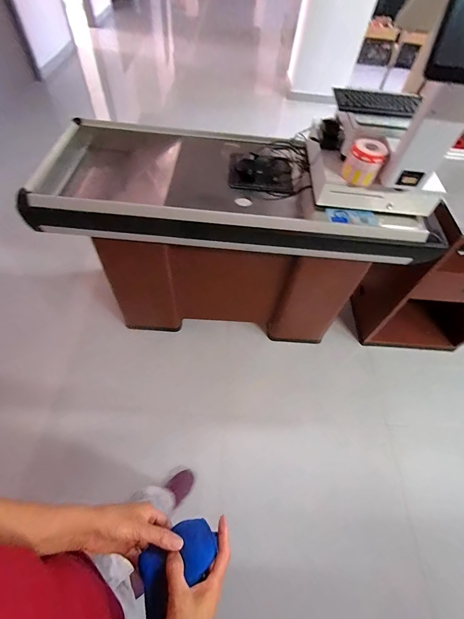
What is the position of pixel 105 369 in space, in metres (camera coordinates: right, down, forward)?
(-0.712, 0.336, 1.684)

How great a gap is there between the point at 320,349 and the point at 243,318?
47.0cm

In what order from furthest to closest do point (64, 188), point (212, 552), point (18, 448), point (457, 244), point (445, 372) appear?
point (445, 372)
point (18, 448)
point (64, 188)
point (457, 244)
point (212, 552)

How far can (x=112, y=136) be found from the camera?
126.9 centimetres

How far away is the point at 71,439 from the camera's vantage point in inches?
60.72

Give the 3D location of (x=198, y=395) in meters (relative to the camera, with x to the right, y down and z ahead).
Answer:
(-0.185, 0.471, 1.633)

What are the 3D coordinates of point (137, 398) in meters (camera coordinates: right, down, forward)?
(-0.513, 0.482, 1.624)

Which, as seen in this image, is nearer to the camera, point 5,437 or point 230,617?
point 230,617

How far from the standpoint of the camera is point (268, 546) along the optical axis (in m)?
1.272

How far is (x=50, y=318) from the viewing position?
194.3cm

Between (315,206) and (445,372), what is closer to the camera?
(315,206)

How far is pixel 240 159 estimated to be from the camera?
110.7 centimetres

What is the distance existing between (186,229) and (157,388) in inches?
38.64

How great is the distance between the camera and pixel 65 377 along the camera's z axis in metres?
1.685

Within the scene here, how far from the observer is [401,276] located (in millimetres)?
1296

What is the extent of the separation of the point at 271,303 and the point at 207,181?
2.113ft

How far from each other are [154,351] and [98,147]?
1.018m

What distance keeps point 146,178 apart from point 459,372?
2.316m

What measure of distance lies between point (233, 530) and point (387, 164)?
60.82 inches

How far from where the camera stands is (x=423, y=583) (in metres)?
1.340

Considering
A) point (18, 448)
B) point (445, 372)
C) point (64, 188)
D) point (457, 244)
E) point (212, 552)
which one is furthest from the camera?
point (445, 372)

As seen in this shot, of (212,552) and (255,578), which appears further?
(255,578)

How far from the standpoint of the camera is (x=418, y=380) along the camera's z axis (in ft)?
7.190
